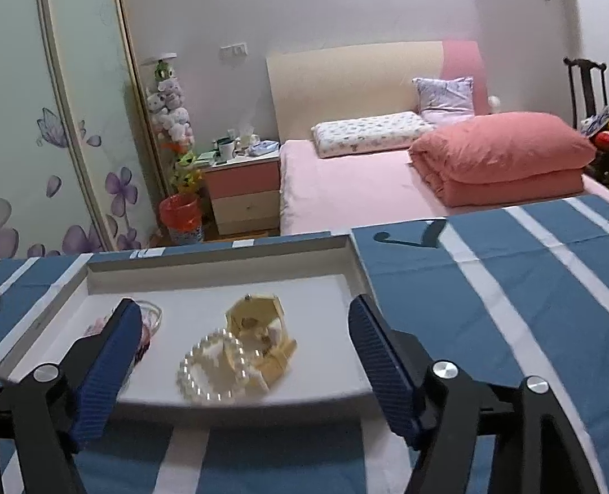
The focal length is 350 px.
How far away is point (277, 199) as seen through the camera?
2021mm

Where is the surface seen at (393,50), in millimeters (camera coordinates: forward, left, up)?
(1899, -607, 1201)

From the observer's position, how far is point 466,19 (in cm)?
183.9

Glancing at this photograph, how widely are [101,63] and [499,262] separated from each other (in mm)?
2052

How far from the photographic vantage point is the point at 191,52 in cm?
189.7

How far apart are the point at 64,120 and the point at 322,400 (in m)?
1.647

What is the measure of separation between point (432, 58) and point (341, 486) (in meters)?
2.339

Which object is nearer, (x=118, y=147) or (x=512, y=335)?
(x=512, y=335)

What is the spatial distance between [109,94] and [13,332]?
5.875 ft

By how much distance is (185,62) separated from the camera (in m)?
1.921

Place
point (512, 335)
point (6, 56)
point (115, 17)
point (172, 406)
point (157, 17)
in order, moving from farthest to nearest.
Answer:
point (157, 17)
point (115, 17)
point (6, 56)
point (512, 335)
point (172, 406)

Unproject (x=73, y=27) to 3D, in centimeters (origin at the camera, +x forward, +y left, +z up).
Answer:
(121.0, 113.5, 110.9)

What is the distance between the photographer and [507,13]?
180.0 cm

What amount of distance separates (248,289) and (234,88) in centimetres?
200.8

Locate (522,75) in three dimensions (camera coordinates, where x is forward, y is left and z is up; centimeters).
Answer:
(201.5, -171.2, 119.6)

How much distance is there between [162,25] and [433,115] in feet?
5.959

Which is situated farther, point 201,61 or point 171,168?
point 171,168

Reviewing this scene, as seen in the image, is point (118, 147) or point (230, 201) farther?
point (230, 201)

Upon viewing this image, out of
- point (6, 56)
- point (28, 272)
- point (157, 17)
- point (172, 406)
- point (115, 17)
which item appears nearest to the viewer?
point (172, 406)

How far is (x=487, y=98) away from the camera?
78.59 inches

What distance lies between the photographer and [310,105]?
204.0cm

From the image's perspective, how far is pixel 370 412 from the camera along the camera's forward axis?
8.17 inches

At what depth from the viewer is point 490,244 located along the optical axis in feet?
1.238
